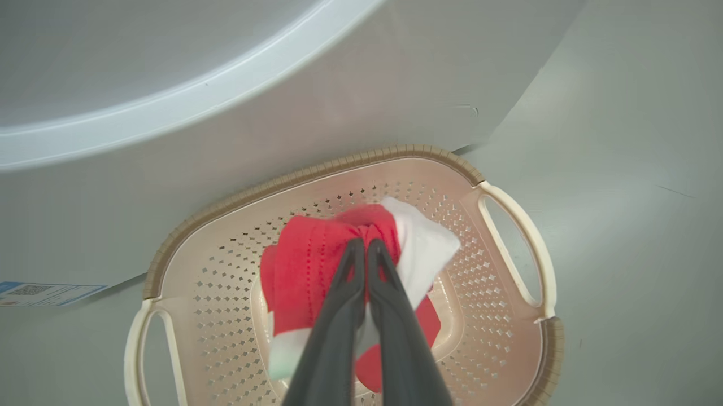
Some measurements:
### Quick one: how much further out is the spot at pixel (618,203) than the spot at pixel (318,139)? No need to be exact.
6in

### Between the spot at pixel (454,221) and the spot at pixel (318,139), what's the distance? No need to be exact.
6in

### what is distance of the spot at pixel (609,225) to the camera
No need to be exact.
14in

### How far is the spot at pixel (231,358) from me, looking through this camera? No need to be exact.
10in

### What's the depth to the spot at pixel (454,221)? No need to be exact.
10in

